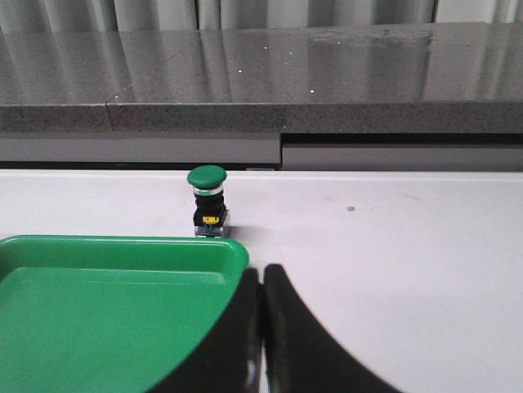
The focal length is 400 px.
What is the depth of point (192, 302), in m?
0.346
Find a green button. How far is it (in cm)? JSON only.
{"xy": [207, 176], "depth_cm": 38.4}
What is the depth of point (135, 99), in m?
0.534
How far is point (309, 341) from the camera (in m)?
0.075
